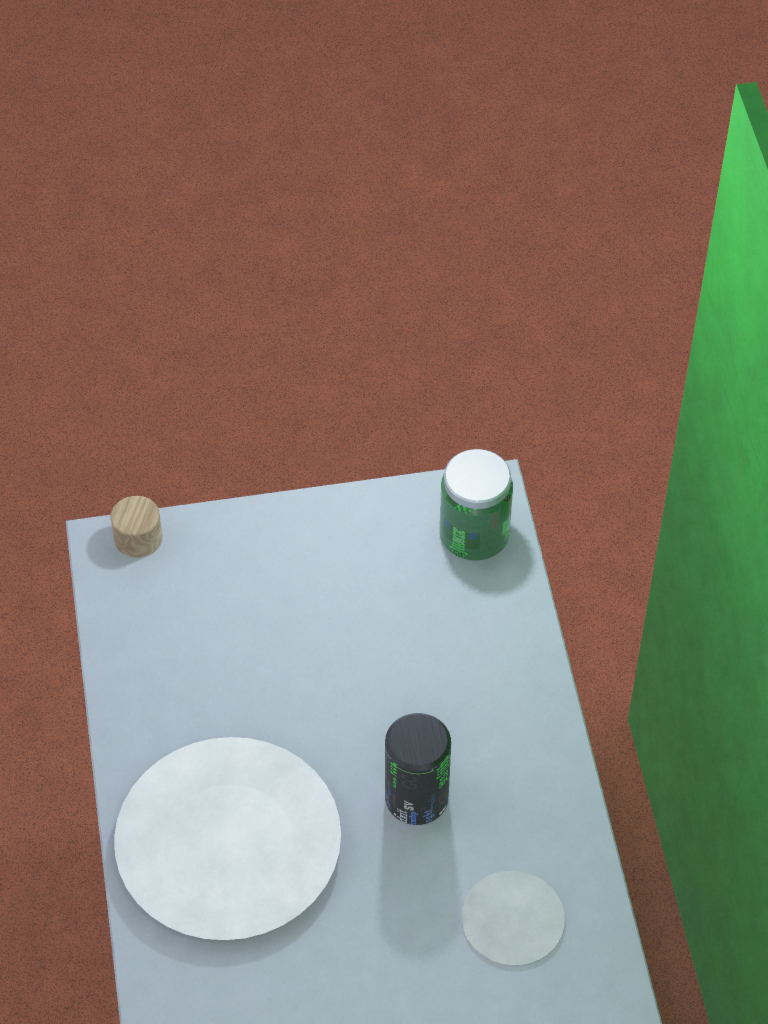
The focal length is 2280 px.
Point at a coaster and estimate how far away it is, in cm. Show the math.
Pixel: (513, 918)
Endpoints: (462, 919), (564, 919)
Apparent size = 564 - 462 = 102 px
Actual size ≈ 10.2 cm
Distance from the camera = focal length * actual size / apparent size = 2280 * 10.2 / 102 = 228.0 cm
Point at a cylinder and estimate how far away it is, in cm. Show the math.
Pixel: (136, 526)
Endpoints: (131, 496), (141, 556)
Apparent size = sqrt((141 - 131)^2 + (556 - 496)^2) = 61 px
Actual size ≈ 6.8 cm
Distance from the camera = focal length * actual size / apparent size = 2280 * 6.8 / 61 = 254.2 cm
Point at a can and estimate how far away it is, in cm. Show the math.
Pixel: (417, 768)
Endpoints: (385, 769), (449, 769)
Apparent size = 449 - 385 = 64 px
Actual size ≈ 6.4 cm
Distance from the camera = focal length * actual size / apparent size = 2280 * 6.4 / 64 = 228.0 cm
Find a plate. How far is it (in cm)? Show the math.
Pixel: (227, 838)
Endpoints: (114, 838), (340, 838)
Apparent size = 340 - 114 = 226 px
Actual size ≈ 23.0 cm
Distance from the camera = focal length * actual size / apparent size = 2280 * 23.0 / 226 = 232.0 cm
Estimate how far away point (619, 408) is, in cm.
350.9
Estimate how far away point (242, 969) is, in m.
2.255
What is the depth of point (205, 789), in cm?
236.8
